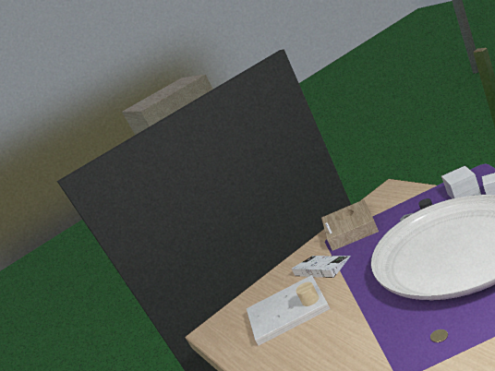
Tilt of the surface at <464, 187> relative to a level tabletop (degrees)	90°
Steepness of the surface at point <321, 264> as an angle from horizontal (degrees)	16°
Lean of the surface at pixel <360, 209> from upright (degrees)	90°
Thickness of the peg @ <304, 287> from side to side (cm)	2.9 centimeters
